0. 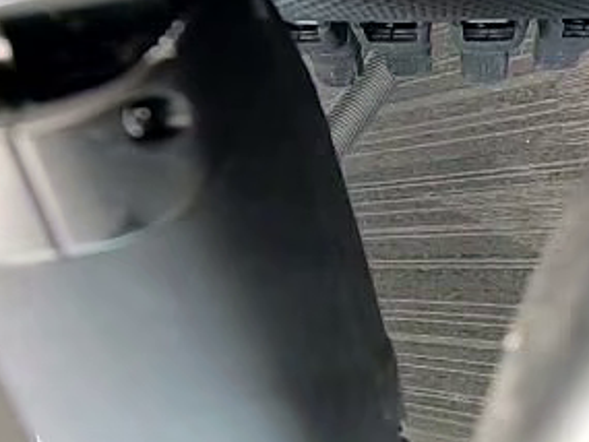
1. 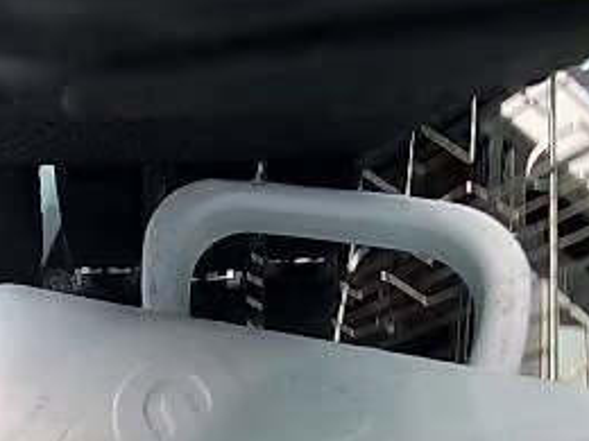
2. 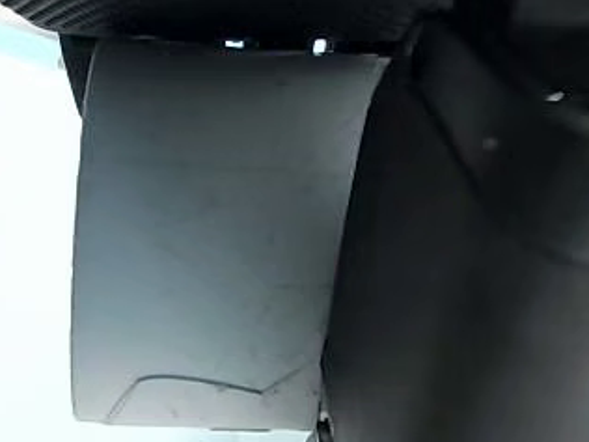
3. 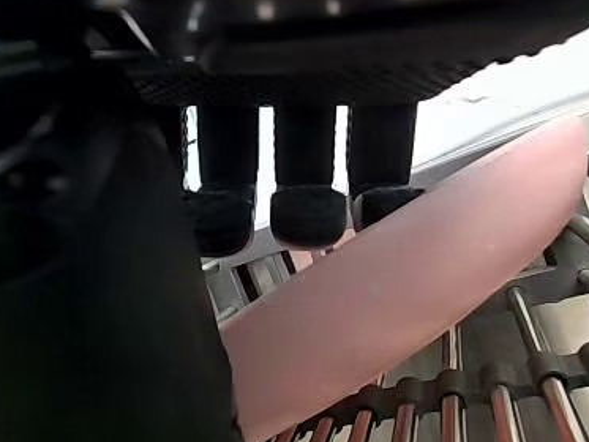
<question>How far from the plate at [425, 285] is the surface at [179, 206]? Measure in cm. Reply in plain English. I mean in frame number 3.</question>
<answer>Best guess: 5.6 centimeters.</answer>
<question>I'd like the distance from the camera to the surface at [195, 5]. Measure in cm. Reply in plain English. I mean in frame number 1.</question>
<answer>The camera is 5.2 centimeters from the surface at [195, 5].</answer>
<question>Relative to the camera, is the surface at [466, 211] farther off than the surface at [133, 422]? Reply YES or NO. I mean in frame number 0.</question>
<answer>YES.</answer>
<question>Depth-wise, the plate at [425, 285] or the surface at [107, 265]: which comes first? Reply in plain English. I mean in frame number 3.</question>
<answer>The surface at [107, 265] is nearer.</answer>
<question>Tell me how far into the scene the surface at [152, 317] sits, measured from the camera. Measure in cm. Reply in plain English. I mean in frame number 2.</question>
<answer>About 7.8 centimeters from the camera.</answer>
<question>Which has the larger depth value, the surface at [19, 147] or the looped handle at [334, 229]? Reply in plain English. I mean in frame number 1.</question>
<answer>Farther: the looped handle at [334, 229]</answer>
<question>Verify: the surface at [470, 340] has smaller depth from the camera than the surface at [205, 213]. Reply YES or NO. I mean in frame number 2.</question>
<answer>YES.</answer>
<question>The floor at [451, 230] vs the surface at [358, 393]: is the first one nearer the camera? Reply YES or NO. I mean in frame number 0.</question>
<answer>NO.</answer>
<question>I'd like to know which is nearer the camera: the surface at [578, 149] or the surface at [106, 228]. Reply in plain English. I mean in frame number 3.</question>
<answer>Pretty sure it's the surface at [106, 228].</answer>
